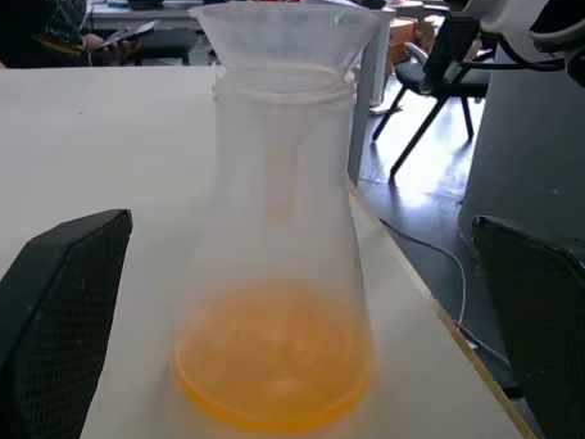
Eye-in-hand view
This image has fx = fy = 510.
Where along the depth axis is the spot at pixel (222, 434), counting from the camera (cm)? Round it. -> 18
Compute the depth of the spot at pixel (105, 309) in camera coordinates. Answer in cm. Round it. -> 8
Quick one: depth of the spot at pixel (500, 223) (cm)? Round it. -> 10
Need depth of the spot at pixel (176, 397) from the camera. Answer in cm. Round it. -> 19
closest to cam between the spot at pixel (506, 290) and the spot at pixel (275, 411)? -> spot at pixel (506, 290)
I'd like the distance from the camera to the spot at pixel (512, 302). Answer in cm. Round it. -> 9
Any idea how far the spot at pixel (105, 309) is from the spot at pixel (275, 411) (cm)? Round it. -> 12
